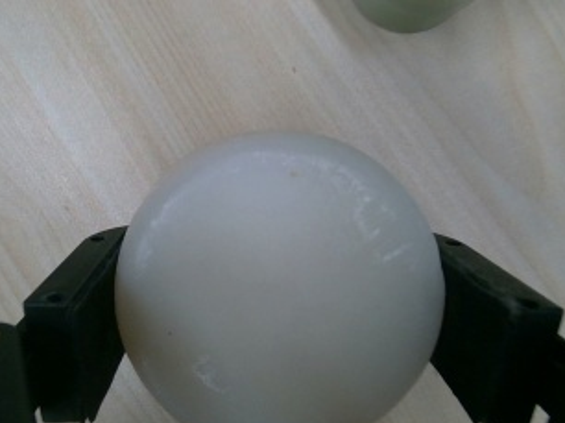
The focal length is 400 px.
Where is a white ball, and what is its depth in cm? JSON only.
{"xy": [279, 289], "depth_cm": 7.1}
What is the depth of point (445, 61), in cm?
13.6
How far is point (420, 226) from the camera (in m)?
0.075
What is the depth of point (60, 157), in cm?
14.3
